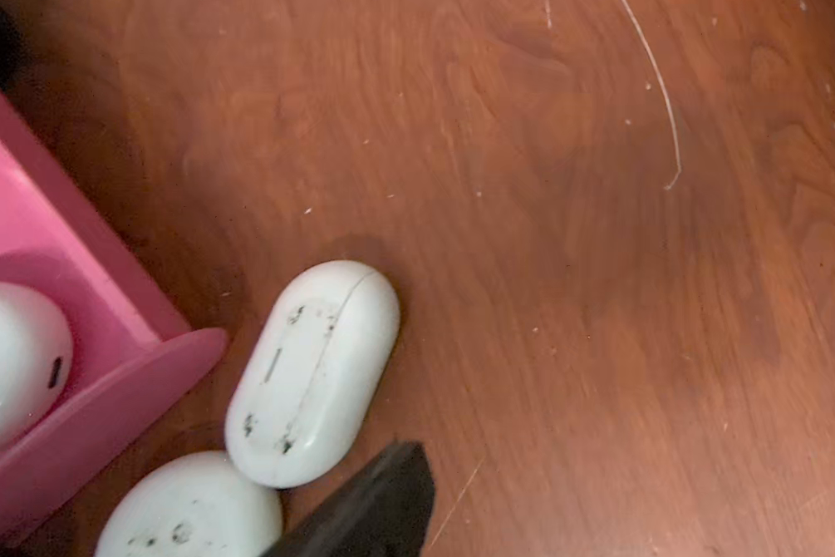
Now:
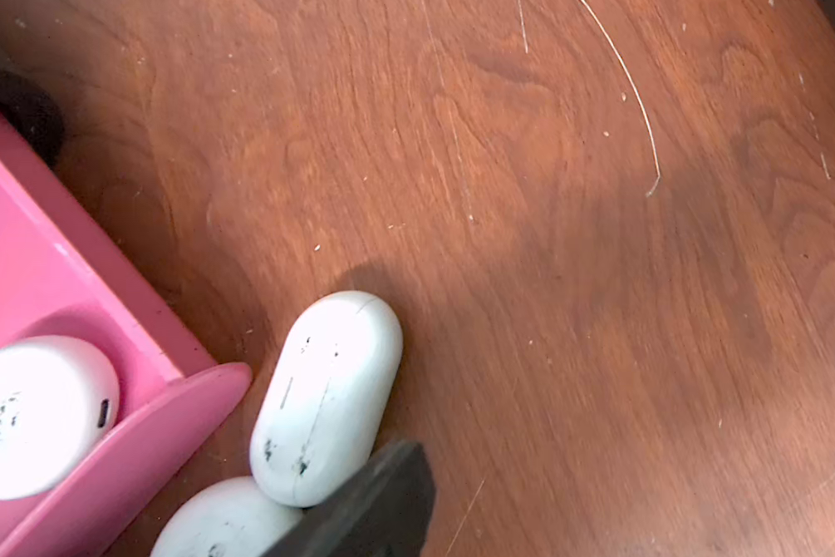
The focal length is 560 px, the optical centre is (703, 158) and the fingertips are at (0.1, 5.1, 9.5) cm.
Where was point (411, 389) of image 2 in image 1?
[404, 369]
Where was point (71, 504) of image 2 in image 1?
[18, 471]
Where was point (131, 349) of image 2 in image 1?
[93, 303]
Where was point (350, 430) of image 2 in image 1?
[339, 409]
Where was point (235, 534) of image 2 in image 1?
[204, 513]
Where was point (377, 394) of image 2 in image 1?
[369, 372]
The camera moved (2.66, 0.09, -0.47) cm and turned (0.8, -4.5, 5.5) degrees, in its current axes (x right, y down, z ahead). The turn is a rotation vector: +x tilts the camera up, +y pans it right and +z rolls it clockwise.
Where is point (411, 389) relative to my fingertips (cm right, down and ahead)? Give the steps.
Same point in image 1: (404, 369)
Lens distortion: small
With the camera's turn undone = (404, 369) rotated by (-0.8, 4.5, -5.5) degrees = (478, 395)
Shift in x = 478 - 411 = 67 px
Pixels from centre = 478 - 703 = -225 px
Depth = (focal length · move right - pixels from centre · move ahead) / shift = (560 · 2.66 - (-225) · (-0.47)) / 67 = (1489.6 - 105.75) / 67 = 1383.85 / 67 = 20.7 cm
Right of the camera ≈ -10.8 cm
Down from the camera ≈ 7.9 cm
From the fingertips = (right, down, depth) - fingertips = (-10.8, 7.9, 20.7) - (0.1, 5.1, 9.5) = (-10.9, 2.8, 11.2) cm
Between the fingers? no
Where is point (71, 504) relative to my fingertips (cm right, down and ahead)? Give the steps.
Same point in image 1: (18, 471)
Lens distortion: small
With the camera's turn undone = (18, 471) rotated by (-0.8, 4.5, -5.5) degrees = (143, 512)
Shift in x = 143 - 71 = 72 px
Pixels from centre = 143 - 703 = -560 px
Depth = (focal length · move right - pixels from centre · move ahead) / shift = (560 · 2.66 - (-560) · (-0.47)) / 72 = (1489.6 - 263.2) / 72 = 1226.4 / 72 = 17.0 cm
Right of the camera ≈ -19.3 cm
Down from the camera ≈ 9.8 cm
From the fingertips = (right, down, depth) - fingertips = (-19.3, 9.8, 17.0) - (0.1, 5.1, 9.5) = (-19.4, 4.7, 7.5) cm
Between the fingers? no
